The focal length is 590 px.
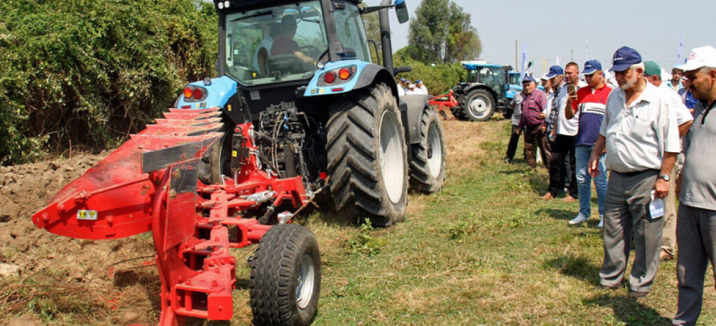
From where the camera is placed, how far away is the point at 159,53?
9849mm

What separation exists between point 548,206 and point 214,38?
7.54 meters

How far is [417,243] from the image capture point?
5365mm

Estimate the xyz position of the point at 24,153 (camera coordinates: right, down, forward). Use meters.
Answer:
(-4.12, -0.11, 7.42)

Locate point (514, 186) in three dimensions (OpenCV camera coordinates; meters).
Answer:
(2.15, 0.32, 8.11)

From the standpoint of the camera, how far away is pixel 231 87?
571 centimetres

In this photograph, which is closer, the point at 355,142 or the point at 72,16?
the point at 355,142

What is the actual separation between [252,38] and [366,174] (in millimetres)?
1889

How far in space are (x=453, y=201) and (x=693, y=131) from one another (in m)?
4.20

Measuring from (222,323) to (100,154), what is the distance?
5838mm

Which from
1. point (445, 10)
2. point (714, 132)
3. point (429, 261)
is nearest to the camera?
point (714, 132)

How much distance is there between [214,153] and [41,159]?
374 centimetres

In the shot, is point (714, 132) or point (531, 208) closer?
point (714, 132)

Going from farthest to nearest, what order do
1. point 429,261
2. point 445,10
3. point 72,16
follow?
point 445,10 > point 72,16 > point 429,261

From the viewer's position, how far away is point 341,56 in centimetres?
595

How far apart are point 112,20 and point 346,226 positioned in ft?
18.3

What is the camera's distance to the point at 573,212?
6.62m

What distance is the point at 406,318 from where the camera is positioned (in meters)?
3.71

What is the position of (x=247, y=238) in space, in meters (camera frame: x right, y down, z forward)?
(-0.68, 0.46, 3.69)

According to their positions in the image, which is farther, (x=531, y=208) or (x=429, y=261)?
(x=531, y=208)

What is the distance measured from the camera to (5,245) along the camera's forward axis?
175 inches

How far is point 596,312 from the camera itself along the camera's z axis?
3736 millimetres

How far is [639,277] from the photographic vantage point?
3945 millimetres
